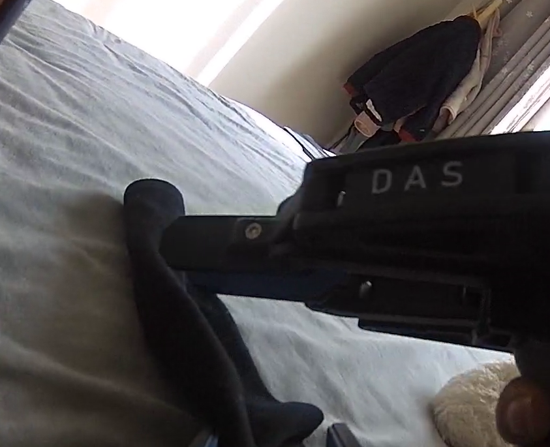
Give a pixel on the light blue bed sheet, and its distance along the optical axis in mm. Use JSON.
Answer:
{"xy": [53, 121], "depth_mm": 319}

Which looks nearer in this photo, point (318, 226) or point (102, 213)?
point (318, 226)

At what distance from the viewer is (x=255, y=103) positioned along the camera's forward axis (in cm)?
206.5

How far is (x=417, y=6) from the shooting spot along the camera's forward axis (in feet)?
7.137

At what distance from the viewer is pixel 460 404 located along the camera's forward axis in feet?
1.206

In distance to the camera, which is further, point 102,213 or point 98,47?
point 98,47

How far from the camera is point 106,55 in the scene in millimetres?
607

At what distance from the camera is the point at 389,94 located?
2134 millimetres

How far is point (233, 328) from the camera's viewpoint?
248 mm

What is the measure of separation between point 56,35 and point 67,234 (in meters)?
0.408

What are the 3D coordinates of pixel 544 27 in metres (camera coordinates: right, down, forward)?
(1.335, -1.063, 2.074)

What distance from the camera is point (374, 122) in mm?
2232

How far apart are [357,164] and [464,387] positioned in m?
0.354

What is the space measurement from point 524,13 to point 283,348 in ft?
8.567

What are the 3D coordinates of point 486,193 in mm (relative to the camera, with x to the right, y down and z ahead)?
(39, -7, 85)

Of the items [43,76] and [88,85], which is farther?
[88,85]

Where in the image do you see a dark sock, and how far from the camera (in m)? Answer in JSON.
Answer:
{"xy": [183, 317], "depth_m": 0.197}

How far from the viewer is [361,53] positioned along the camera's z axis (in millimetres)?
2212

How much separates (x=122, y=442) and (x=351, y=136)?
2333 millimetres
